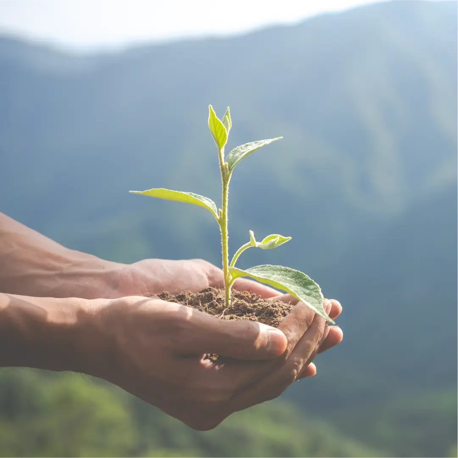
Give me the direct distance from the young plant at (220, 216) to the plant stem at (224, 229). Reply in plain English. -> roughly 0.8 cm
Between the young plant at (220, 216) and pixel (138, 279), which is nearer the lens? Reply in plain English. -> Closer: the young plant at (220, 216)
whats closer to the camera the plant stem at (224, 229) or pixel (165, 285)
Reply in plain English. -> The plant stem at (224, 229) is nearer the lens.
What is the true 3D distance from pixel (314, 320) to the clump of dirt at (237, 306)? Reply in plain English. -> I'd say 5.3 cm.
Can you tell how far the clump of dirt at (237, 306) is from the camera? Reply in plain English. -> It's roughly 42.3 cm from the lens.
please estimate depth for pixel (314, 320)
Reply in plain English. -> Pixel (314, 320) sits about 39.9 cm away.
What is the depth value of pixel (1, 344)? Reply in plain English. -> I'd say 37.5 cm.
